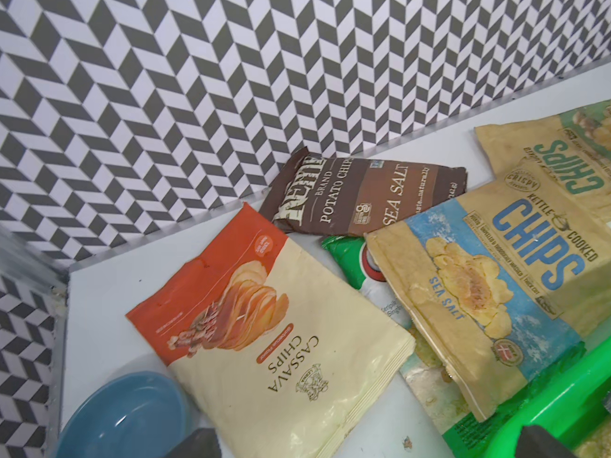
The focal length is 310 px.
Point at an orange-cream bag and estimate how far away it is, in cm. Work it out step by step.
Position in the image: (265, 345)
Endpoints: (190, 260), (349, 433)
Size in the image = sqrt((349 - 190)^2 + (433 - 260)^2) = 235 px
Real size ≈ 26.1 cm
Depth = focal length * real size / size in the image = 310 * 26.1 / 235 = 34.4 cm
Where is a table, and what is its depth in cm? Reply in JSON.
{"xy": [100, 325], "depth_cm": 40.3}
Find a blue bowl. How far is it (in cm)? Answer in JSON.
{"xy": [120, 429], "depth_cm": 32.2}
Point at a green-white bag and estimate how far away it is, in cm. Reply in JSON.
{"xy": [350, 259], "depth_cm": 36.9}
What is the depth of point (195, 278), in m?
0.37
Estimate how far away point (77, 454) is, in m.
0.30
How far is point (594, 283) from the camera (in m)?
0.35
